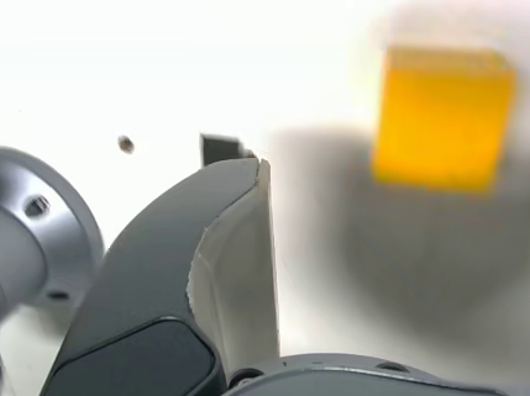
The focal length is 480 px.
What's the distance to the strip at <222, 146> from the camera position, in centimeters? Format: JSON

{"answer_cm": 22.6}

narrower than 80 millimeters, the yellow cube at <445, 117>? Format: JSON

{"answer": true}

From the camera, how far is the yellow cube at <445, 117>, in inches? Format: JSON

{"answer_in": 6.2}

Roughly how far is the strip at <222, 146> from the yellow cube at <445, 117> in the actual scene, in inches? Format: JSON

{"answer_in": 4.1}

